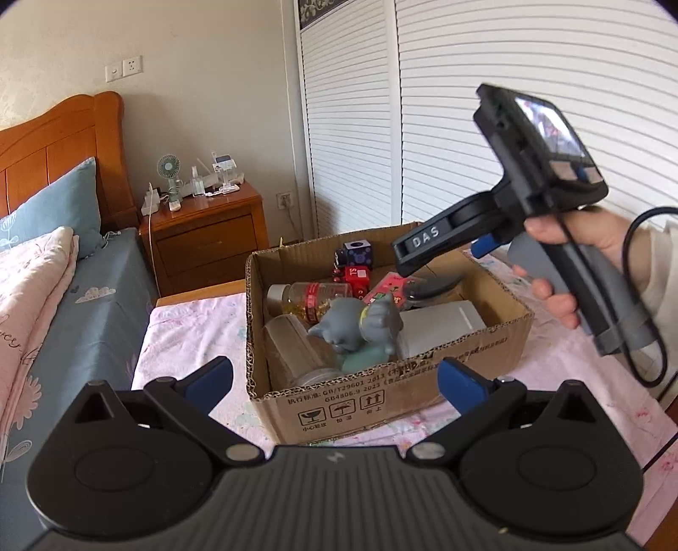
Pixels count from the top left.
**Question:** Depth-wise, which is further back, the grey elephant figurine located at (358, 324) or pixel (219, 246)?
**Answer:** pixel (219, 246)

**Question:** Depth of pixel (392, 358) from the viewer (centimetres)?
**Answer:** ~26.4 cm

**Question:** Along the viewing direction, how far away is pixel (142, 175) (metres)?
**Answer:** ~1.161 m

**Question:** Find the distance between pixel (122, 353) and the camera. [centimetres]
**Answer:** ~57.7 cm

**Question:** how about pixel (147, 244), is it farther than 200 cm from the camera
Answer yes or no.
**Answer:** no

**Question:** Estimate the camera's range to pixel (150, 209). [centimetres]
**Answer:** ~105.4 cm

